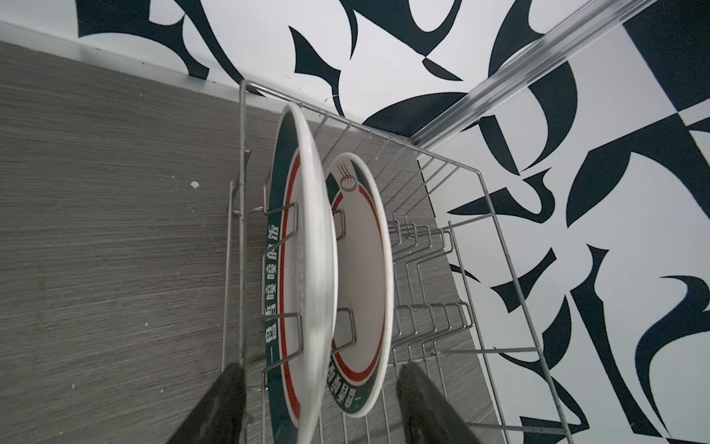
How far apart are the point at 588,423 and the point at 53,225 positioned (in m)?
0.637

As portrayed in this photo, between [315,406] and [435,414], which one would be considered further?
[315,406]

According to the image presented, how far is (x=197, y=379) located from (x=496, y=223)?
36.1 centimetres

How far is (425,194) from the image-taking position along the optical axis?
20.67 inches

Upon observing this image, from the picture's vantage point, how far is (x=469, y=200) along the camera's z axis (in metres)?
0.549

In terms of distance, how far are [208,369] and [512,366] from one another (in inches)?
18.58

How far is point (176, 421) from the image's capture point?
0.200m

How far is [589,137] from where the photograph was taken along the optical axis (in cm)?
42.4

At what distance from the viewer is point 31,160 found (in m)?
0.187

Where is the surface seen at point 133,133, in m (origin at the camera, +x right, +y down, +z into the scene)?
(-0.204, -0.076, 0.239)

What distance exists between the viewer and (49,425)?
0.158 meters

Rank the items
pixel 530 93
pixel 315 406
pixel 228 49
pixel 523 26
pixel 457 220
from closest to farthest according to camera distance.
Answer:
pixel 315 406 → pixel 228 49 → pixel 523 26 → pixel 530 93 → pixel 457 220

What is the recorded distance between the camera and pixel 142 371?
7.67 inches

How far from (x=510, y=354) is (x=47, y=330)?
57.6cm

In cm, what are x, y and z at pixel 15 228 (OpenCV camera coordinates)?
(-23.5, 0.4, 17.2)

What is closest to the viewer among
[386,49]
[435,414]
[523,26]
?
[435,414]

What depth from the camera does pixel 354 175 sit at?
0.203 meters

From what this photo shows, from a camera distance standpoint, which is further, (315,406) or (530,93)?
(530,93)

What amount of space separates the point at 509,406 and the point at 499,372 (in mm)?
48

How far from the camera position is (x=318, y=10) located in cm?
30.1

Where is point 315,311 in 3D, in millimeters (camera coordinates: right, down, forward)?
(-14, 29, 98)

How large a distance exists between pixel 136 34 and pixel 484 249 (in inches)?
22.25

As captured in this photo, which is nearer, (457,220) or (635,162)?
(635,162)
